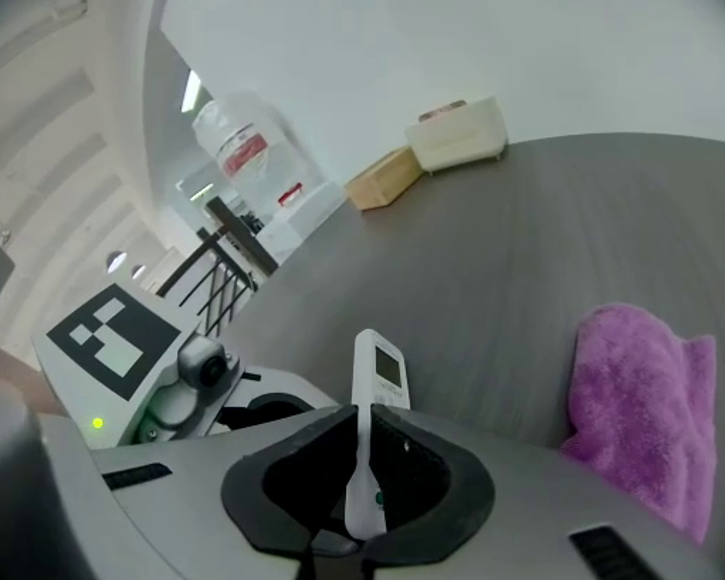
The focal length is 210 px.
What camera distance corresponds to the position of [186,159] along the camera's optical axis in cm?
309.5

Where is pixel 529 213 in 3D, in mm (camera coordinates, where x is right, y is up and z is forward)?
(214, 100, 227)

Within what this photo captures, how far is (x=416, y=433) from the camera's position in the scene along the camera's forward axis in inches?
3.02

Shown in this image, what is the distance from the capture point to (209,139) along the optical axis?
55.3 cm

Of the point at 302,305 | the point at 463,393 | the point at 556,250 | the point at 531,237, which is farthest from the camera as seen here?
the point at 302,305

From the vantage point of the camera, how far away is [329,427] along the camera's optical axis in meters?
0.08

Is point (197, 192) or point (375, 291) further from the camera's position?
point (197, 192)

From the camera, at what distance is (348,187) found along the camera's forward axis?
533 millimetres

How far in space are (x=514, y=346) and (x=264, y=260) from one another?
86.40 inches

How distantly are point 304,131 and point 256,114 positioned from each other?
18.5 centimetres

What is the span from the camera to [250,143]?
1.903ft

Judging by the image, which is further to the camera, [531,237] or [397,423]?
[531,237]

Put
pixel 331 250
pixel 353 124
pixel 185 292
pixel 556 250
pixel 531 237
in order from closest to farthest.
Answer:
pixel 556 250 → pixel 531 237 → pixel 331 250 → pixel 353 124 → pixel 185 292

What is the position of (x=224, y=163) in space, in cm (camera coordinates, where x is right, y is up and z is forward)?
(-47.0, 44.0, 60.4)

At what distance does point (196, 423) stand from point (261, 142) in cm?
79.9

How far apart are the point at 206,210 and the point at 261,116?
162.1cm

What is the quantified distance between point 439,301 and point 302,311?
8.84 inches

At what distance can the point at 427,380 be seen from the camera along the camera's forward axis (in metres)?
0.16

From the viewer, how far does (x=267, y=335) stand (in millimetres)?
356

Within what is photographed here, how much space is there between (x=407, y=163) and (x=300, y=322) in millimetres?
465

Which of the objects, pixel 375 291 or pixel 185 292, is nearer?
pixel 375 291

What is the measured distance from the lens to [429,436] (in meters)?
0.07

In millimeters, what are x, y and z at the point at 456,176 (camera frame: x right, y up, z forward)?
(206, 252, 424)
